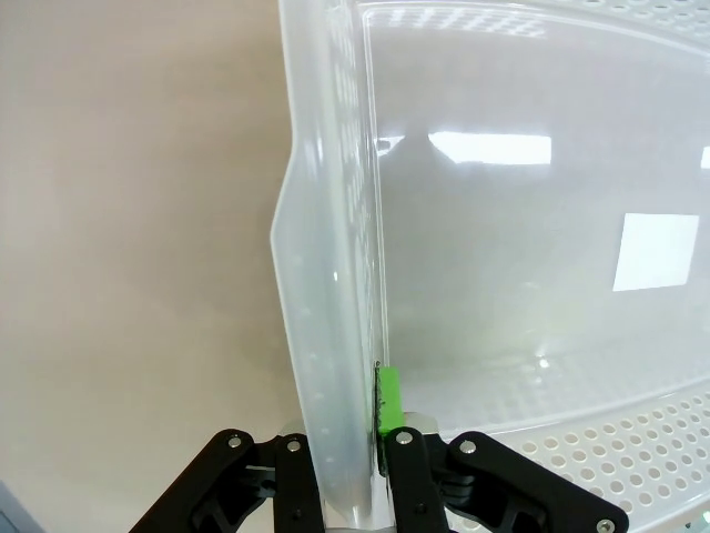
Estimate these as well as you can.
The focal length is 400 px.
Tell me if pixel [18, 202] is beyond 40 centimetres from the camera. No
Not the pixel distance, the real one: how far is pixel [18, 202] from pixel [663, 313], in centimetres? 35.6 centimetres
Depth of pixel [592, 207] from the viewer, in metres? 0.153 metres
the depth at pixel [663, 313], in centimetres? 17.4 centimetres
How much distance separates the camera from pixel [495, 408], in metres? 0.191 metres
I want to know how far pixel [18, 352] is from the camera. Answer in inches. 7.5 inches
